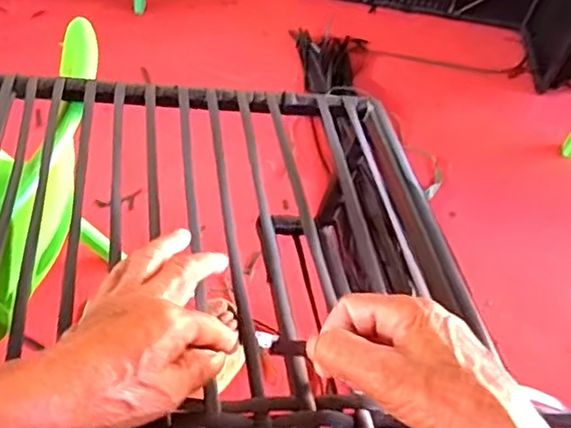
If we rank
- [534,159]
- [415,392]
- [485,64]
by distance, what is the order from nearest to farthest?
1. [415,392]
2. [534,159]
3. [485,64]

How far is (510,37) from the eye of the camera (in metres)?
1.705

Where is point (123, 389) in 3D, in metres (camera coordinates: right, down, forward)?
(-0.078, 0.083, 0.289)

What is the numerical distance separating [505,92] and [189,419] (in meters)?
1.392

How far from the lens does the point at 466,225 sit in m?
1.254

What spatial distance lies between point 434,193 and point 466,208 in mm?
68

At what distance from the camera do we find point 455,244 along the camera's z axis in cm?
120.2

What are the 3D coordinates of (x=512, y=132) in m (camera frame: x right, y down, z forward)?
(0.475, -0.184, 1.455)

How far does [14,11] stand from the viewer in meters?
1.427

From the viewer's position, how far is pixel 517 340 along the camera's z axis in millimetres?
1058

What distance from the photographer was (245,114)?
1.756ft

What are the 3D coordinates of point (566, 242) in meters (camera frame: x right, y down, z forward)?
(0.501, 0.046, 1.276)

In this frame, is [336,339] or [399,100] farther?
[399,100]

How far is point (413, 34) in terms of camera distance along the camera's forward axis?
165.4 cm

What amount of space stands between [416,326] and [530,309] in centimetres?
87.9

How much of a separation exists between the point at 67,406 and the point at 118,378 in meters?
0.027

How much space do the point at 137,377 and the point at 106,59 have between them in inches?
46.57

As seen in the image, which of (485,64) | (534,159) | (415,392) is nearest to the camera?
(415,392)

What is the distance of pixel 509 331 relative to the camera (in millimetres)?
1069

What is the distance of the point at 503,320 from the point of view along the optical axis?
108.5cm

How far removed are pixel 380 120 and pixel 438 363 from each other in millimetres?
321

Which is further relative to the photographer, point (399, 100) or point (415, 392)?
point (399, 100)
